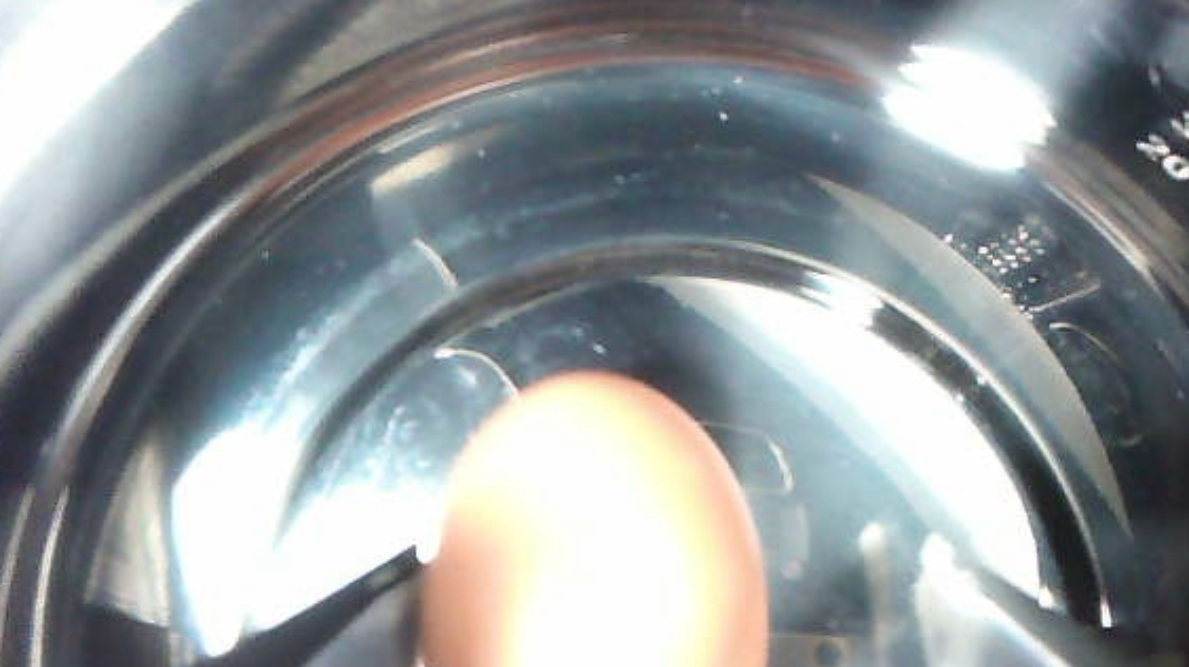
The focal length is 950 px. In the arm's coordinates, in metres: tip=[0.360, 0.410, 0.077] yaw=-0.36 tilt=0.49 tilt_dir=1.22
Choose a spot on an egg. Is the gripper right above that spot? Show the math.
Egg: pixel (594, 606)
Spot straight below the gripper: (676, 565)
Error right in the image: about -0.008 m
Error up in the image: about -0.002 m
Image right, in the arm's axes = (cos(yaw), sin(yaw)) = (cos(-0.36), sin(-0.36)) = (0.936, -0.352)
Image up, in the arm's axes = (-sin(yaw), cos(yaw)) = (0.352, 0.936)
Move = error right * image right + error up * image up = -0.008 * (0.936, -0.352) + (-0.002) * (0.352, 0.936) = (-0.008, 0.001) m
Goal = tip + move = (0.360, 0.410) + (-0.008, 0.001) = (0.352, 0.411) m
Length of the move = sqrt((-0.008)^2 + 0.001^2) = 0.008 m
Lined up (within 0.02 m)? 0.008 < 0.02, so yes
